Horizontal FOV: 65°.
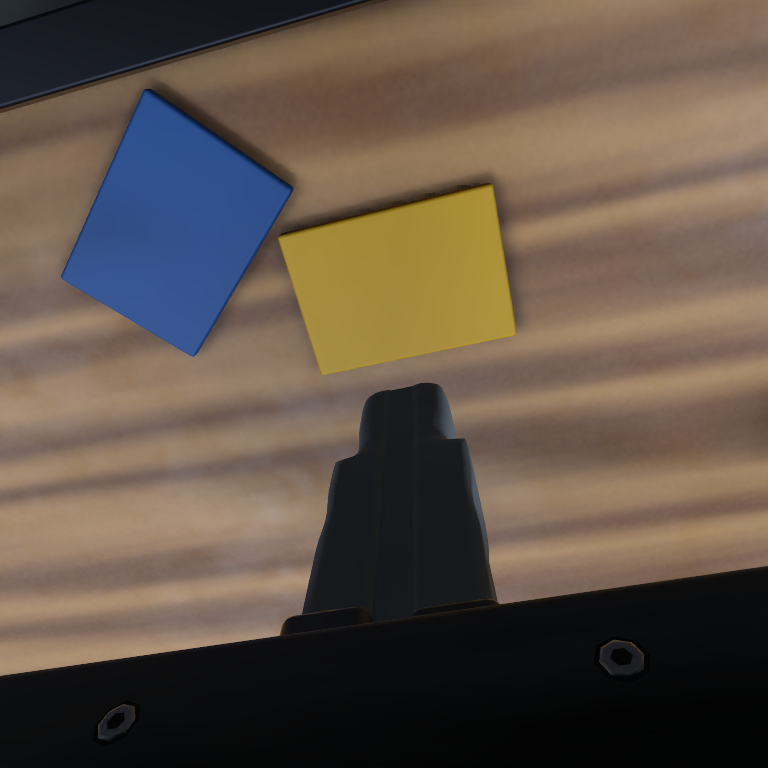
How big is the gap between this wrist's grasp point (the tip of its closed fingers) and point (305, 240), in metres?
0.176

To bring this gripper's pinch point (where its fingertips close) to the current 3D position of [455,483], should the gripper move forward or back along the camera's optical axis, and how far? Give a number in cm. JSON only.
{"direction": "back", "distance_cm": 4.6}

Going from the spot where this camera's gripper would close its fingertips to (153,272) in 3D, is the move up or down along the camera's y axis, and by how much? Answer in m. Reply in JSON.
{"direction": "up", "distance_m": 0.068}

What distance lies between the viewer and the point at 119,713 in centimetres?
6.2

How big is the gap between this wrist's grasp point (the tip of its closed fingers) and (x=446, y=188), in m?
0.180

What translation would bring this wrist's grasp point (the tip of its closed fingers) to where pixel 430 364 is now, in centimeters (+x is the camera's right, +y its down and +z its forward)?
(1.9, -2.0, 18.4)

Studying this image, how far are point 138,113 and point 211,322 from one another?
105 mm

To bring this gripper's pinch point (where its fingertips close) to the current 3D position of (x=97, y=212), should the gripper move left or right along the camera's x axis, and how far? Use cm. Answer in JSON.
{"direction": "left", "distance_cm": 15.1}

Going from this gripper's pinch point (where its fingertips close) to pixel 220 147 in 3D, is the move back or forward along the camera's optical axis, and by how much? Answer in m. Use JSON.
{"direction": "forward", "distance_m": 0.132}

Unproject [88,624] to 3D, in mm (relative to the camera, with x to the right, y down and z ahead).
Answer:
(-217, 176, 438)

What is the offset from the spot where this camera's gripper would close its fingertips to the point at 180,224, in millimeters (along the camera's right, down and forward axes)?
(-109, -90, 149)

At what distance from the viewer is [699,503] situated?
36.8 centimetres

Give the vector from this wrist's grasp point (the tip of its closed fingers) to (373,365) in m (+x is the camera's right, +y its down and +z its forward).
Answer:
(-0.013, -0.020, 0.186)

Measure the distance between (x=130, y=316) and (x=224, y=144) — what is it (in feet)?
0.349

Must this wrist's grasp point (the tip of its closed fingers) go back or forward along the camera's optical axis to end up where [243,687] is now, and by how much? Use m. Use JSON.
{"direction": "back", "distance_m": 0.091}

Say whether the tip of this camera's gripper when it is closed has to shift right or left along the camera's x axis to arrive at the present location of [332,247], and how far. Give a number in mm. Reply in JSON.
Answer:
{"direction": "left", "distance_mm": 33}

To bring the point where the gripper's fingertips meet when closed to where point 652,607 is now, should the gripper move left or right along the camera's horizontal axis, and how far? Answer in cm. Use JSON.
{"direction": "right", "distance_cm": 1.9}

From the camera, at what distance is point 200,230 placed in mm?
302

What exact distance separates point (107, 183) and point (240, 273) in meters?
0.076

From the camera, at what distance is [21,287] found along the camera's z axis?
1.075 ft
